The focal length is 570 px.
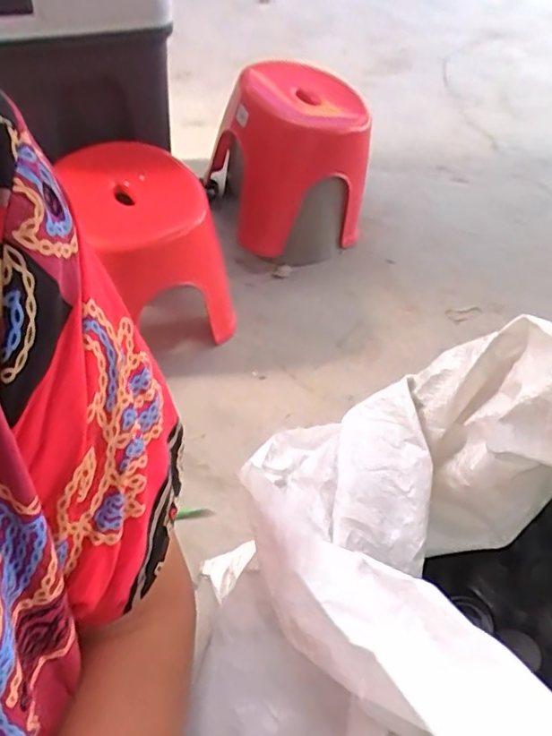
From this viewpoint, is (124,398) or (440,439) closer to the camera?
(124,398)

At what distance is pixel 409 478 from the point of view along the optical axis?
339 millimetres

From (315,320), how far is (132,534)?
3.197 feet

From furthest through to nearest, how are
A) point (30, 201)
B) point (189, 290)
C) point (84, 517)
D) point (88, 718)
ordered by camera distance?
point (189, 290) → point (88, 718) → point (84, 517) → point (30, 201)

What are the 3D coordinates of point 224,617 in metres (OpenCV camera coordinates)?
(-0.033, 0.159, 0.364)

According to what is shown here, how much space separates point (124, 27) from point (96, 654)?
1.084m

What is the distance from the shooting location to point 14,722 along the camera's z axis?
0.739 feet

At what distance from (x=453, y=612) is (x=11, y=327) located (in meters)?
0.202

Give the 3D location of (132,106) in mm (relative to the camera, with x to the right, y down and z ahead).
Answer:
(-262, -475, 1042)

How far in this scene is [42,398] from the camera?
215 millimetres

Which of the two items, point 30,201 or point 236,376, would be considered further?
point 236,376

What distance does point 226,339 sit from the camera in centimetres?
111.7

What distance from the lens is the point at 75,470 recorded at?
0.743 feet

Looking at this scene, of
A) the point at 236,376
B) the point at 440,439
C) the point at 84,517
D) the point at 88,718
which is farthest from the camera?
the point at 236,376

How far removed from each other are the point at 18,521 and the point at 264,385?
870mm

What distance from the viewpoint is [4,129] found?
0.193 m

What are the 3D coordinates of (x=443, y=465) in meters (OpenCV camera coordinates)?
(0.104, 0.061, 0.358)

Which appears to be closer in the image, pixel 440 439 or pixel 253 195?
pixel 440 439

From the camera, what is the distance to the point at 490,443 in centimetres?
32.0

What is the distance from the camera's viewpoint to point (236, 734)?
1.075 ft

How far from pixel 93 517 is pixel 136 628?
0.078m

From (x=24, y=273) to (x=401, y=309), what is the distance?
109.6 cm

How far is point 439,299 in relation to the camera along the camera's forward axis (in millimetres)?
1240
